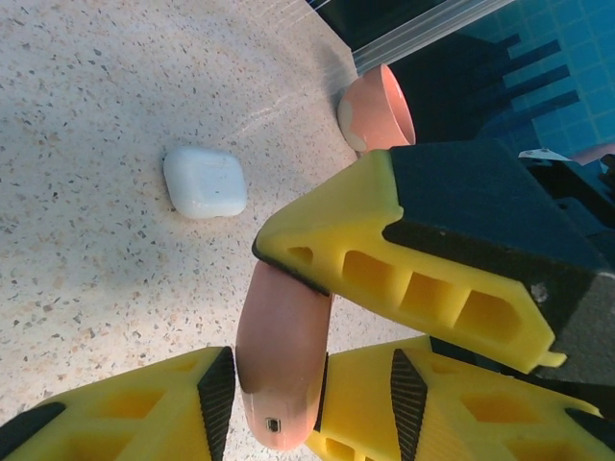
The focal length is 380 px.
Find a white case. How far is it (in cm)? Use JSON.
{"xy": [204, 181], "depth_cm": 22.1}
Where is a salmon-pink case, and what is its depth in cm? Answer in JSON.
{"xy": [279, 347], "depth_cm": 8.3}
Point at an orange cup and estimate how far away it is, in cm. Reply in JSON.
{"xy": [380, 106], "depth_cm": 45.7}
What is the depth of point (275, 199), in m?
0.322
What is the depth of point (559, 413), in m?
0.061
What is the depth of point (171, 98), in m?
0.247
